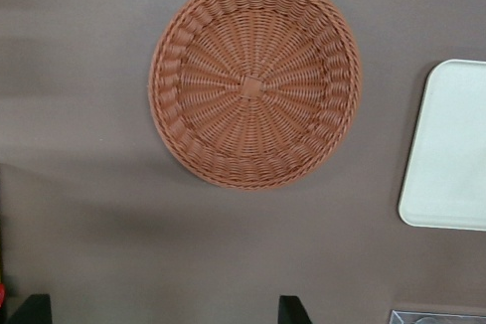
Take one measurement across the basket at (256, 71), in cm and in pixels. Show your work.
Physical size ≈ 28.9 cm
Edges: (149, 81), (360, 81)
Size in pixels = 360 - 149 = 211 px
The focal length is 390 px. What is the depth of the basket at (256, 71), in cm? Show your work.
Depth = focal length × physical size / size in pixels = 390 × 28.9 / 211 = 53.4 cm
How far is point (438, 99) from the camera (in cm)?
58.7
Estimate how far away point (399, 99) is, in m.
0.588
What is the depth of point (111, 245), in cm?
65.6
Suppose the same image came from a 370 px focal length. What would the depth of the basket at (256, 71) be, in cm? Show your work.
Depth = focal length × physical size / size in pixels = 370 × 28.9 / 211 = 50.7 cm
